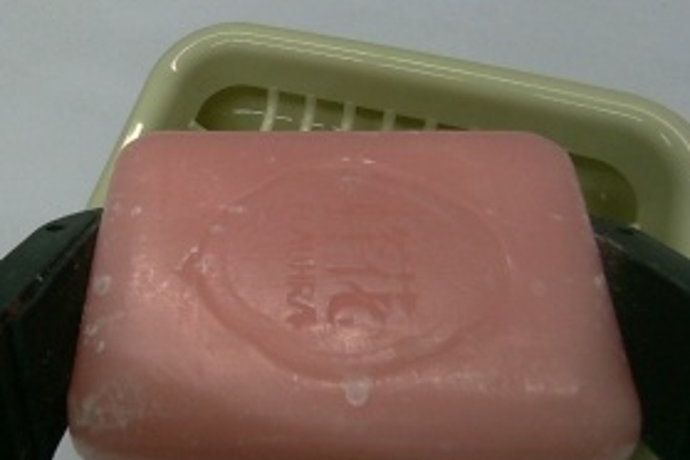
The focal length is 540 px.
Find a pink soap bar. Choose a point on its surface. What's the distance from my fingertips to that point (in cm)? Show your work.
Where the fingertips would meet: pixel (328, 251), depth ≈ 11.2 cm
Pink soap bar: pixel (349, 317), depth ≈ 6.8 cm
Forward = object depth − fingertip depth = 6.8 − 11.2 = -4.4 cm
Right of the fingertips ≈ -0.1 cm
Down from the fingertips ≈ 0.6 cm
Total distance = √(forward² + right² + down²) = √((-4.4)² + (-0.1)² + 0.6²) = 4.4 cm
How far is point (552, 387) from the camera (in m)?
0.065
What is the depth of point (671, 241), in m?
0.102
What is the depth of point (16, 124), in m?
0.166
